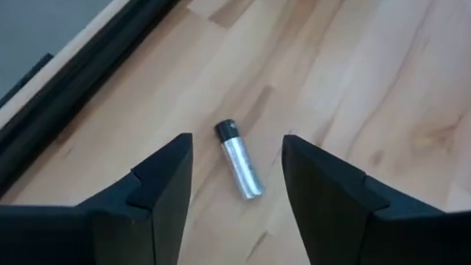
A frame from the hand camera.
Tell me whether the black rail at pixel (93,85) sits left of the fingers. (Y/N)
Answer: Y
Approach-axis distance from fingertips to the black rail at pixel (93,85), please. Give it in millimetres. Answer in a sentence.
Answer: Along the tool axis, the black rail at pixel (93,85) sits beyond the tool tip by 103 millimetres.
